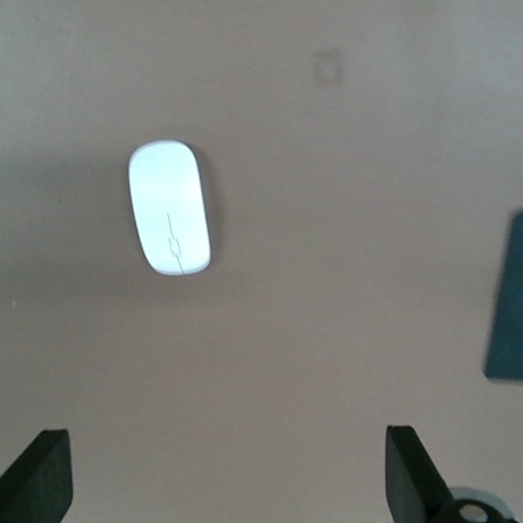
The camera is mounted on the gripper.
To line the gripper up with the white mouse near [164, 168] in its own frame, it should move 7.3 cm left and 9.3 cm up.
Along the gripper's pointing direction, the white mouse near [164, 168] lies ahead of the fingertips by 28.8 cm.
